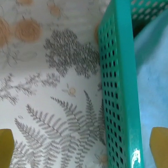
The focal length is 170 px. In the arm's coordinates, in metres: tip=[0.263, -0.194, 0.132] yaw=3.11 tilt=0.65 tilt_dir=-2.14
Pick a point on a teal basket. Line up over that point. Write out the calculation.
Teal basket: pixel (119, 76)
Going straight down, the gripper lands at: (45, 110)
Offset right in the picture ≈ 0.038 m
Offset up in the picture ≈ 0.033 m
Picture right, in the arm's axes = (cos(yaw), sin(yaw)) = (cos(3.11), sin(3.11)) = (-1.000, 0.032)
Picture up, in the arm's axes = (-sin(yaw), cos(yaw)) = (-0.032, -1.000)
Move = offset right · picture right + offset up · picture up = 0.038 · (-1.000, 0.032) + 0.033 · (-0.032, -1.000) = (-0.039, -0.032) m
Target = tip + move = (0.263, -0.194) + (-0.039, -0.032) = (0.224, -0.226) m
Length of the move = √((-0.039)² + (-0.032)²) = 0.050 m
Lined up to begin with (within 0.02 m)? 0.050 ≥ 0.02, so no
